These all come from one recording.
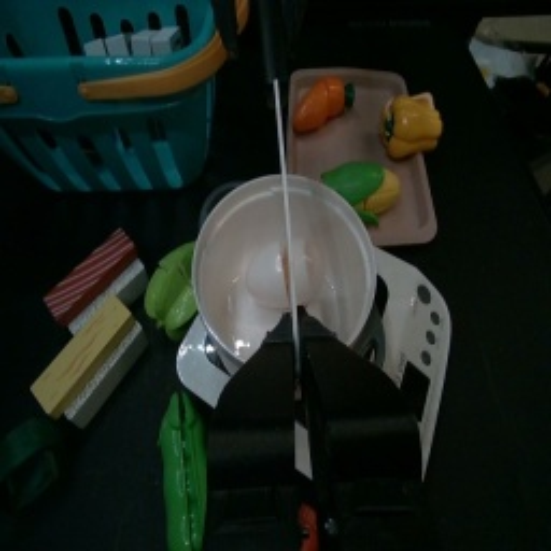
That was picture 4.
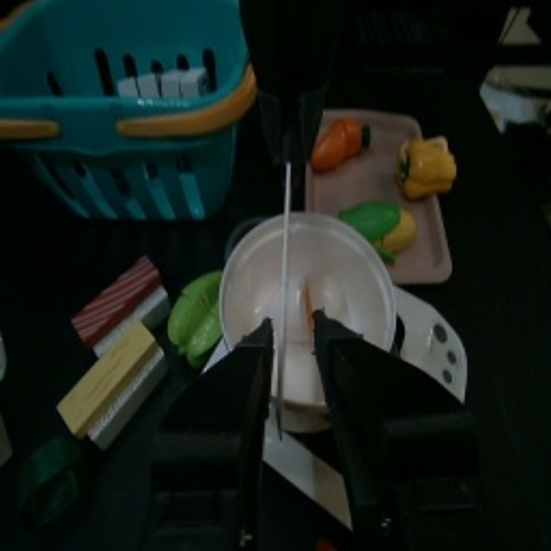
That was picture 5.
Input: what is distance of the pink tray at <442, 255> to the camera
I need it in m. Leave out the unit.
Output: 0.340
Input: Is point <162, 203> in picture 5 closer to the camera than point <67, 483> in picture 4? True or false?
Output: false
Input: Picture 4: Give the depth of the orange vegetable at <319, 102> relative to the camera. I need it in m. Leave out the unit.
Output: 0.373
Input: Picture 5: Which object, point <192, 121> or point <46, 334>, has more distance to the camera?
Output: point <46, 334>
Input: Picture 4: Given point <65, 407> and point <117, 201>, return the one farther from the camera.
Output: point <117, 201>
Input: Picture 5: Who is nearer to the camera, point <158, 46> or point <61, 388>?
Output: point <61, 388>
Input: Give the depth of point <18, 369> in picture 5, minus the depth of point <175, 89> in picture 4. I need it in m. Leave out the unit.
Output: 0.056
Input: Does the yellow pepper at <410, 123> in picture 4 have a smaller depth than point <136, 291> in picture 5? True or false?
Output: false
